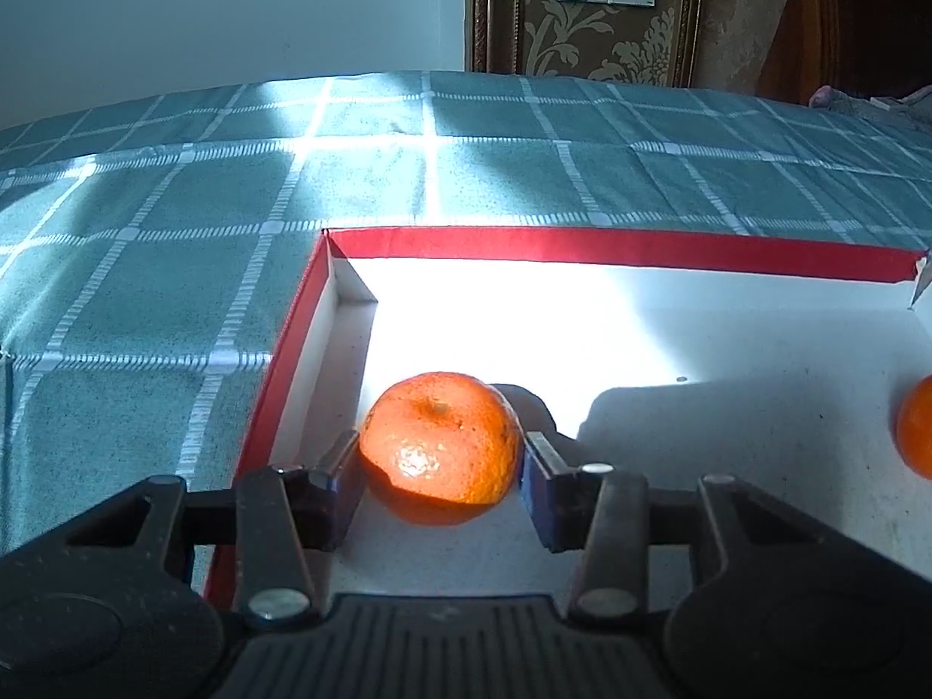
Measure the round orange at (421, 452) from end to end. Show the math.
Actual size ≈ 4.0 cm
Edge pixels: (365, 469), (519, 425)
Size in pixels = √((519 - 365)² + (469 - 425)²) = 160 px
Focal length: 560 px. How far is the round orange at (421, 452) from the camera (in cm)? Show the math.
Depth = focal length · actual size / size in pixels = 560 · 4.0 / 160 = 14.0 cm
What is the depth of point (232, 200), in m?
0.32
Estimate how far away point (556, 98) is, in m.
0.46
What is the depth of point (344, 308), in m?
0.23
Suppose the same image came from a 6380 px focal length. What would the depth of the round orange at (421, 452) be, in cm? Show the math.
Depth = focal length · actual size / size in pixels = 6380 · 4.0 / 160 = 159.5 cm
